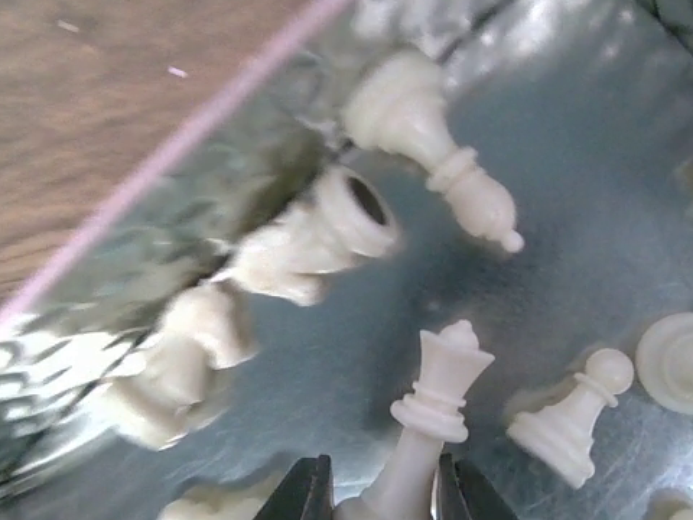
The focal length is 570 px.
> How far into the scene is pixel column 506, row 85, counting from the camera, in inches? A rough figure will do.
Looks like 4 in.
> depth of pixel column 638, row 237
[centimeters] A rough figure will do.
10 cm.
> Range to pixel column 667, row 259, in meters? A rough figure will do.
0.10 m from the camera.
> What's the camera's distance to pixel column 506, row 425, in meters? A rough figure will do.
Somewhere near 0.11 m.
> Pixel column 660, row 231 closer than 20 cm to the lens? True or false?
true
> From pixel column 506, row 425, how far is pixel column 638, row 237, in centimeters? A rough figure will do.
4 cm or so.
